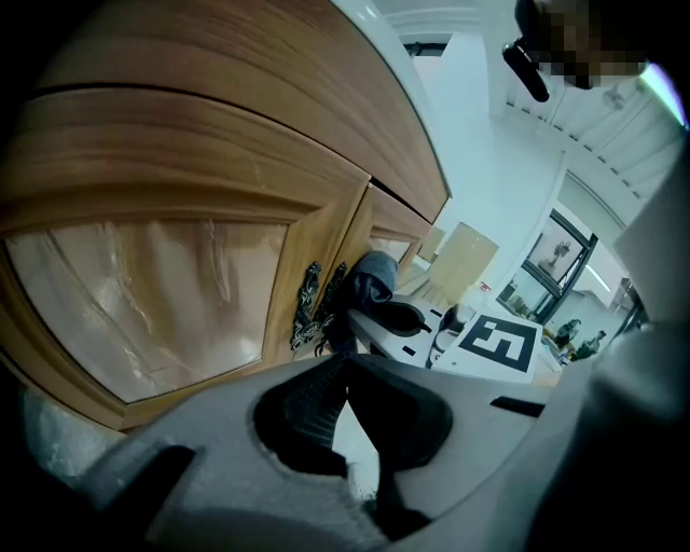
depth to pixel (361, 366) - 3 in.
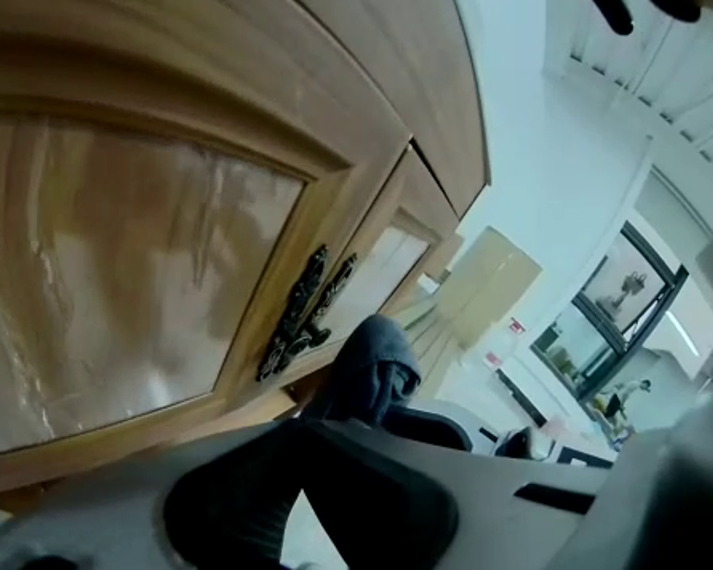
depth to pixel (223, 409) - 8 in.
